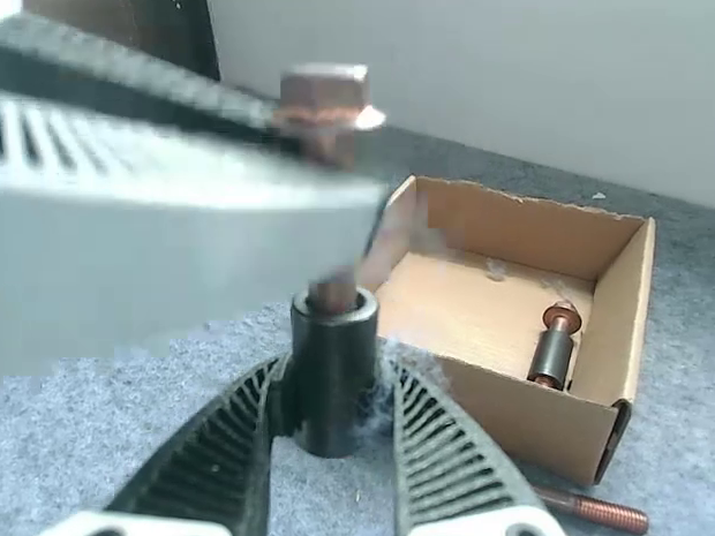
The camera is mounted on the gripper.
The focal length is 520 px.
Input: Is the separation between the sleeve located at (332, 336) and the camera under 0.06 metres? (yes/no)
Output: No
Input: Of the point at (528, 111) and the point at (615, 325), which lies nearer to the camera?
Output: The point at (615, 325)
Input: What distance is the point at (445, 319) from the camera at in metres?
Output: 0.311 metres
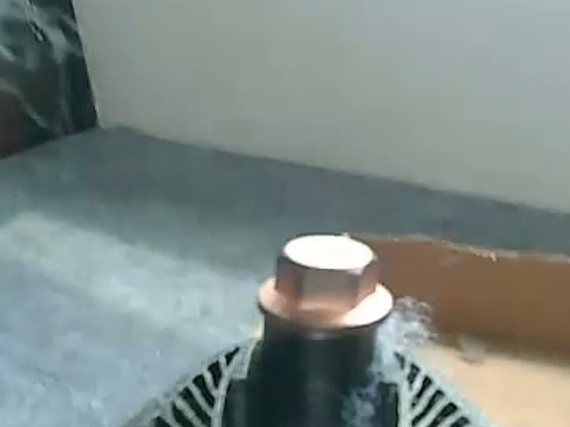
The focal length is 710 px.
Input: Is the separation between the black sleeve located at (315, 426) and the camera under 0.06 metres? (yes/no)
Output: No
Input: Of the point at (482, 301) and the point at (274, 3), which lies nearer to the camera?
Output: The point at (482, 301)
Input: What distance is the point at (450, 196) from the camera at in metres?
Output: 0.513 metres
